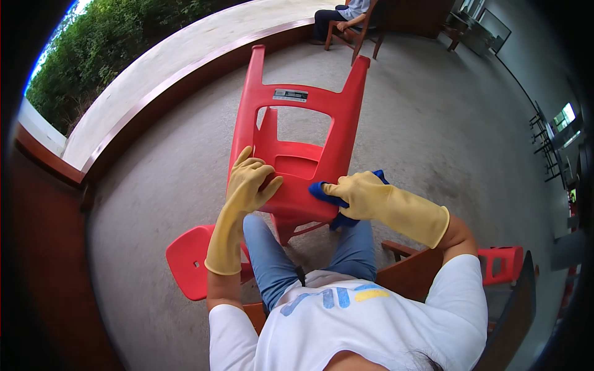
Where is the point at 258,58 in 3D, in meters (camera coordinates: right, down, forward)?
(-0.131, -0.382, 0.457)

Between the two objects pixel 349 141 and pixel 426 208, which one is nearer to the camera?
pixel 426 208

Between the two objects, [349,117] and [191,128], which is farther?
[191,128]

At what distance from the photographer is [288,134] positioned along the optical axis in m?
1.388

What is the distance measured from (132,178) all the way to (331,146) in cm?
190.6

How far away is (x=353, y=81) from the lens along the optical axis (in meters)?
0.433

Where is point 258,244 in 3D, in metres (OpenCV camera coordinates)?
(-0.157, 0.204, 0.642)

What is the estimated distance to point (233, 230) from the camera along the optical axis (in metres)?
0.347

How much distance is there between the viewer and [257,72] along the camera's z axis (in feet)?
1.475

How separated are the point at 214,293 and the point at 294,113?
144.0 centimetres

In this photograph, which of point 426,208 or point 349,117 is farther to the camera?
point 349,117

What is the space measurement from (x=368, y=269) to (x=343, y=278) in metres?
0.158

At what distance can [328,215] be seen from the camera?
0.437 metres

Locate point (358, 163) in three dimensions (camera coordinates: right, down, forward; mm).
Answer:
(399, -168, 1306)

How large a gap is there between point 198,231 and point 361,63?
833 mm

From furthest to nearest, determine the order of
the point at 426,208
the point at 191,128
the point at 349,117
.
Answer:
the point at 191,128
the point at 349,117
the point at 426,208

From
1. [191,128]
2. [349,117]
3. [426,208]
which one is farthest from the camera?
[191,128]

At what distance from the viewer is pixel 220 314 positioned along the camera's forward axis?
0.263 meters

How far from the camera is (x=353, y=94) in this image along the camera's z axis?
0.431 meters

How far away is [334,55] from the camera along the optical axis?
71.61 inches

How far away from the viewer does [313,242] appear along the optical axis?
1157 mm

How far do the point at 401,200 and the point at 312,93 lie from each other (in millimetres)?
322

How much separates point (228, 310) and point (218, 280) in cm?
6.7
